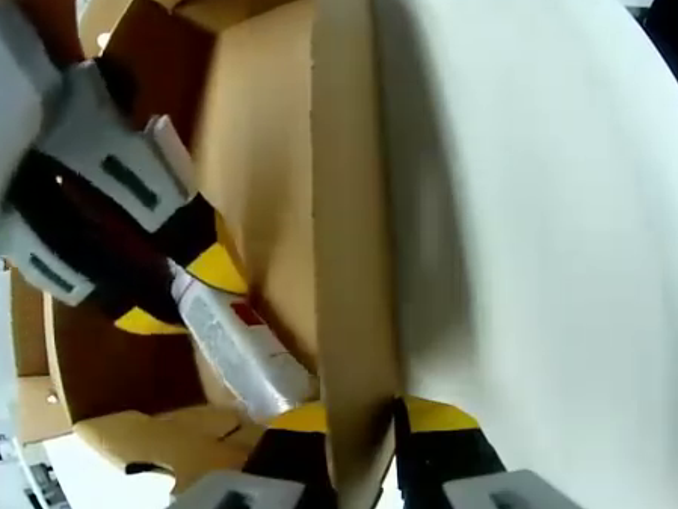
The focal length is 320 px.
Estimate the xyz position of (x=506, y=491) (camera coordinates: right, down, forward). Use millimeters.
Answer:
(35, 52, 48)

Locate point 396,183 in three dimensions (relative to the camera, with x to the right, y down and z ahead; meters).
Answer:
(0.027, -0.034, 0.149)

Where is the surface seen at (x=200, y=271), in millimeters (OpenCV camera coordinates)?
(-64, 7, 138)

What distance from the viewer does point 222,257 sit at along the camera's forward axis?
139mm

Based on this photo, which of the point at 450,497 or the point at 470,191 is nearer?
the point at 450,497

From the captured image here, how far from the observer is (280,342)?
157 millimetres

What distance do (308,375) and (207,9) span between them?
0.896ft

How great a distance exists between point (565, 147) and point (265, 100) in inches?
6.61

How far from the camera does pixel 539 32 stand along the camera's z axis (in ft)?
0.402

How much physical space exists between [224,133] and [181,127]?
0.146 feet

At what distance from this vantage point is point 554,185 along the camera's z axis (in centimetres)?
11.9

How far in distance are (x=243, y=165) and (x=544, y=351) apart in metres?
0.186

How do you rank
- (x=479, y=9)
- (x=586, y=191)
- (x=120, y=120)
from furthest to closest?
(x=479, y=9), (x=586, y=191), (x=120, y=120)

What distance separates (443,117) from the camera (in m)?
0.142

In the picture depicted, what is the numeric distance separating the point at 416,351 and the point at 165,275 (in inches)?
5.63

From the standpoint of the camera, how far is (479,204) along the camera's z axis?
0.133 metres

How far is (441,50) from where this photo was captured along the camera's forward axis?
5.68 inches

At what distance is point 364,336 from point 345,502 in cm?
5.0

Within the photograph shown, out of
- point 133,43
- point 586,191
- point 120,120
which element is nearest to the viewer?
point 120,120

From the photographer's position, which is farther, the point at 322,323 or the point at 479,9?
the point at 479,9

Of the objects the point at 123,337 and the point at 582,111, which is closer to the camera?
the point at 582,111

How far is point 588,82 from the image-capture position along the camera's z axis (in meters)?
0.112

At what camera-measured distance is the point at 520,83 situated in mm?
127
